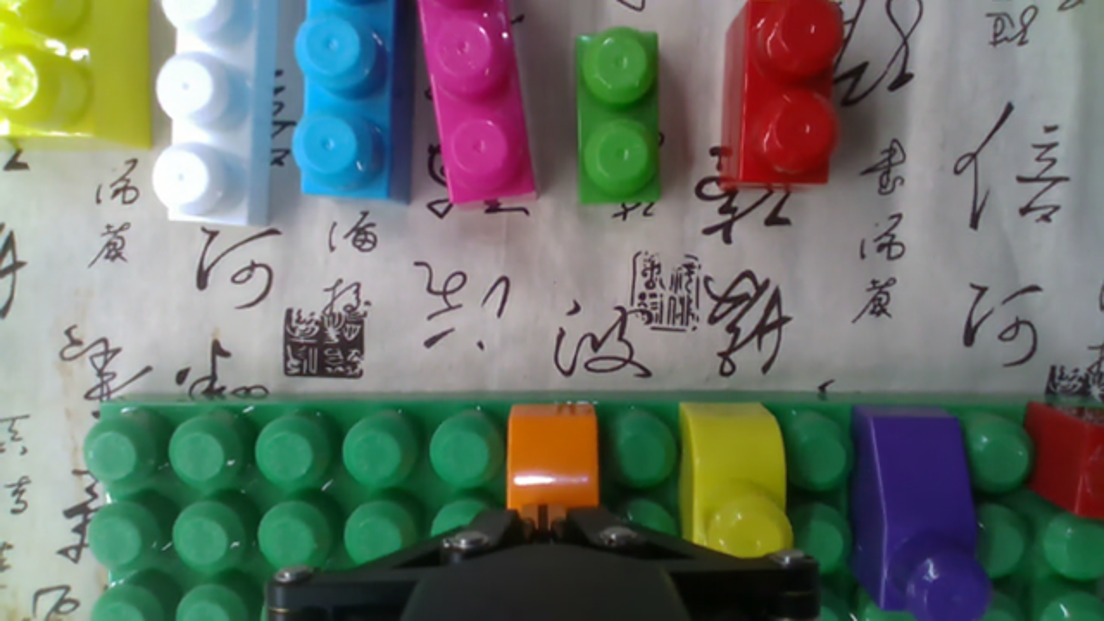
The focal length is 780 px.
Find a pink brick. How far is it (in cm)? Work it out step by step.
Location: (473, 59)
Edges: (435, 105), (520, 92)
Size in the image = √((520 − 435)² + (105 − 92)²) = 86 px
Physical size ≈ 3.0 cm
Distance = focal length × physical size ÷ size in the image = 780 × 3.0 ÷ 86 = 27.2 cm
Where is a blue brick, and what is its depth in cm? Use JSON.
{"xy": [354, 42], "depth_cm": 25.3}
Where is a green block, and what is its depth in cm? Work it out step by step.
Location: (614, 52)
Edges: (579, 116), (658, 115)
Size in the image = √((658 − 579)² + (116 − 115)²) = 79 px
Physical size ≈ 2.9 cm
Distance = focal length × physical size ÷ size in the image = 780 × 2.9 ÷ 79 = 28.6 cm
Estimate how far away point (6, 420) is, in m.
0.32
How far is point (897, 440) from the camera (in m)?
0.27
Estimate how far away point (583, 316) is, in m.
0.31
